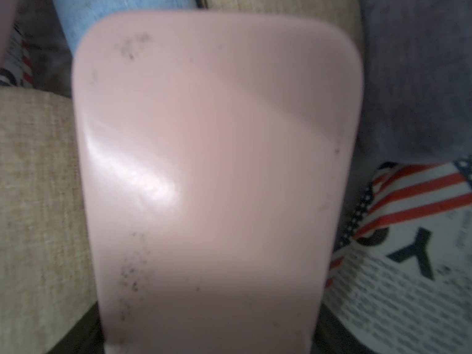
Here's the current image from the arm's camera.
Measured sideways from the fingers, the position of the flag-printed newspaper case located at (416, 294) is 3.2in right.
